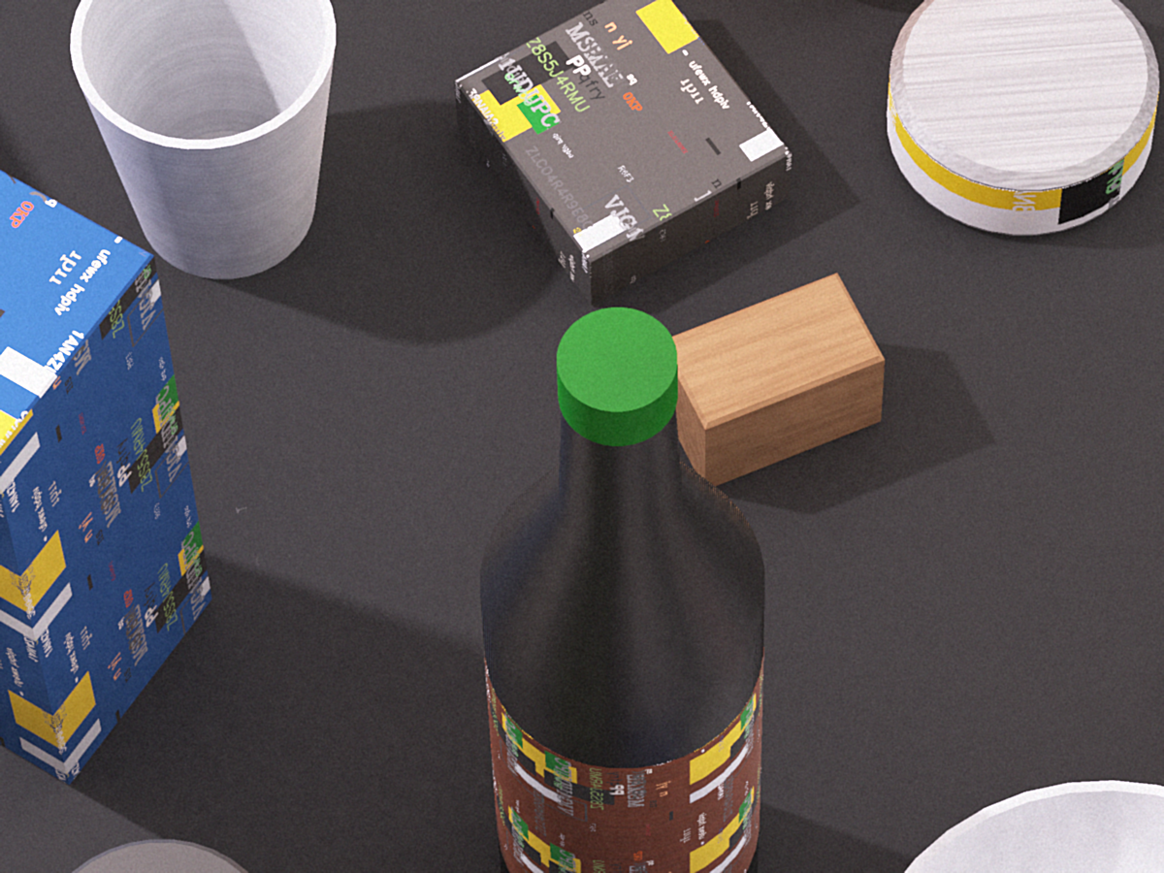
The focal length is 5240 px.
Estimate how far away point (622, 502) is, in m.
1.326
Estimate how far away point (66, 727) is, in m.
1.547
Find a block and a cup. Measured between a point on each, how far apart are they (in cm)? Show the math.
Block: pixel (776, 380), depth: about 159.3 cm
Cup: pixel (211, 95), depth: about 167.0 cm
Gap across the image: about 19.9 cm
Depth gap = 167.0 - 159.3 = 7.7 cm
Distance = sqrt(gap across the image^2 + depth gap^2) = sqrt(19.9^2 + 7.7^2) = 21.3 cm
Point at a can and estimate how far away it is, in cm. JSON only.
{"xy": [1022, 110], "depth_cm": 164.6}
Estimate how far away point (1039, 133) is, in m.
1.642
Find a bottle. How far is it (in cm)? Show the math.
Position in the image: (624, 633)
Edge pixels: (480, 590), (764, 590)
Apparent span = 764 - 480 = 284 px
True span: about 7.5 cm
Distance = focal length * true span / apparent span = 5240 * 7.5 / 284 = 138.4 cm
